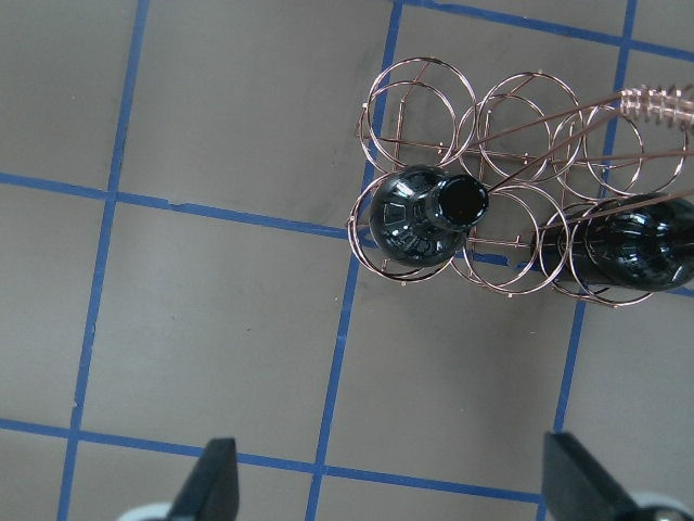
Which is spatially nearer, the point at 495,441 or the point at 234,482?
the point at 234,482

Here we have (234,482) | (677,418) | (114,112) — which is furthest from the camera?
(677,418)

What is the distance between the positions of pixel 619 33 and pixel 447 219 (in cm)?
39.7

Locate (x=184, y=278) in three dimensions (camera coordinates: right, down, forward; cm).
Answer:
(-16.6, 2.1, 49.3)

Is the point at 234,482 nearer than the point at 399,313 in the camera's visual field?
Yes

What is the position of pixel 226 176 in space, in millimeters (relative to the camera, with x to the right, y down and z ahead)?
(-125, -79, 491)

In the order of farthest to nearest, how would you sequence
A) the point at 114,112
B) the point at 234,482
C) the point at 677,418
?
the point at 677,418
the point at 114,112
the point at 234,482

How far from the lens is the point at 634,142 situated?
0.51m

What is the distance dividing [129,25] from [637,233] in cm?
48.0

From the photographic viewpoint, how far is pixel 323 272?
1.637ft

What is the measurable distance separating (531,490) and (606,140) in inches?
14.44

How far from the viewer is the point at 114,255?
0.49 m

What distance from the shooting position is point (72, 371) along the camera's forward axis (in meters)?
0.49

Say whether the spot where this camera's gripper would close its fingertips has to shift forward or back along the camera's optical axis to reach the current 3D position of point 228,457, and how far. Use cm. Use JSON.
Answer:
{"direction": "back", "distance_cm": 2.5}

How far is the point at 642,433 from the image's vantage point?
1.708 ft

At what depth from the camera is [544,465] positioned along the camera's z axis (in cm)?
14.5

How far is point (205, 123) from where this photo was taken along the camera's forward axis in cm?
48.8

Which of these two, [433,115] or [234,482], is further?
[433,115]

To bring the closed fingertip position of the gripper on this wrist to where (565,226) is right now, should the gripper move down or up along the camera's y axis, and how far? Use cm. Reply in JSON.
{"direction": "up", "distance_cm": 8.5}

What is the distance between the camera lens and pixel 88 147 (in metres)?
0.48

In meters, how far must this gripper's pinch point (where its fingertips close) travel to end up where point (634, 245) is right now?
0.27

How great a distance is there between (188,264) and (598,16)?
479 mm

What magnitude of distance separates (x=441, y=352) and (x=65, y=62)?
0.46m

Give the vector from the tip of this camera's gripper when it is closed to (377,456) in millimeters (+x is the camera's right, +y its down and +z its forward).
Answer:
(14, 142, 349)

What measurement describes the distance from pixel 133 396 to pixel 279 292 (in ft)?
0.58

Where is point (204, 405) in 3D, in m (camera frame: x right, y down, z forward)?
(-0.148, 0.147, 0.498)

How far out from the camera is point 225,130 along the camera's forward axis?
489mm
